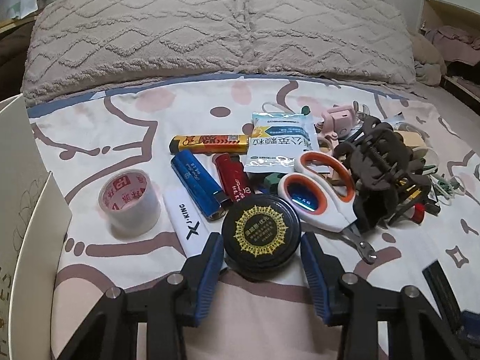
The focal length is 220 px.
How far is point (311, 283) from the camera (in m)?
0.096
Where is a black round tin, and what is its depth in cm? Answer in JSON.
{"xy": [261, 235], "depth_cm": 12.1}
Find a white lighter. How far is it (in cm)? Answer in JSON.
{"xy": [189, 223], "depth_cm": 13.9}
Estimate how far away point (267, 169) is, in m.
0.164
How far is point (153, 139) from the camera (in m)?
0.214
